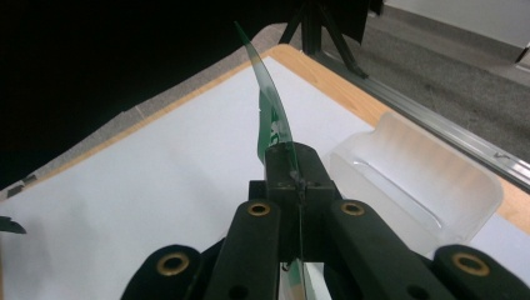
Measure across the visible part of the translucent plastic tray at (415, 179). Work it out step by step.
True size ≈ 15.1 cm
Edges: (354, 133), (478, 231)
Size in pixels = √((478 - 354)² + (231 - 133)²) = 158 px
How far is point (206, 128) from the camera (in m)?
0.430
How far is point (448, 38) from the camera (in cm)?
146.2
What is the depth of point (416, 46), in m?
1.461
